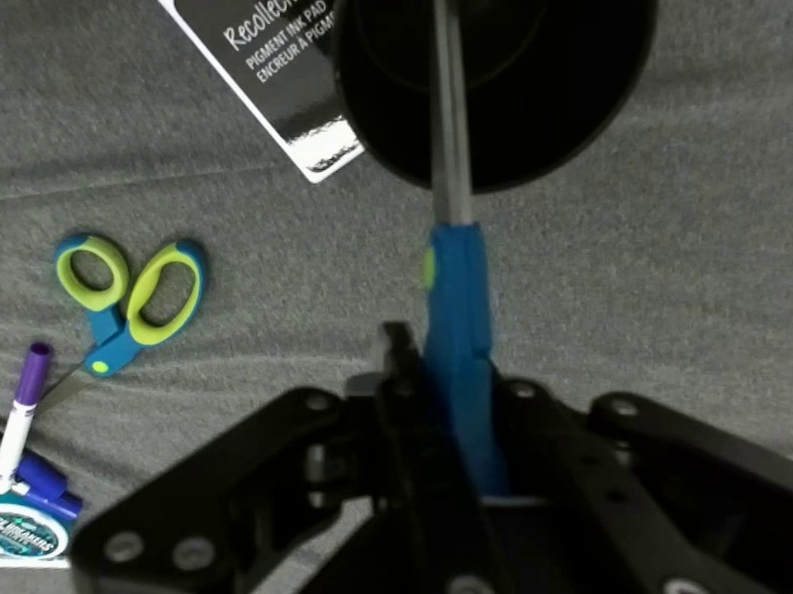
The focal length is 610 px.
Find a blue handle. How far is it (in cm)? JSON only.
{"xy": [457, 353], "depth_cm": 13.5}
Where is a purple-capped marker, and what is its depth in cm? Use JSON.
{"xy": [38, 357], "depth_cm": 39.8}
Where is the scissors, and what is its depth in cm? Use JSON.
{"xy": [122, 332], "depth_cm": 38.4}
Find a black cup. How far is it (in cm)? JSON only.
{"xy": [556, 52], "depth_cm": 21.8}
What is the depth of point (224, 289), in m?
0.374
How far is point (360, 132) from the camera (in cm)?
17.8
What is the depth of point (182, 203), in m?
0.339
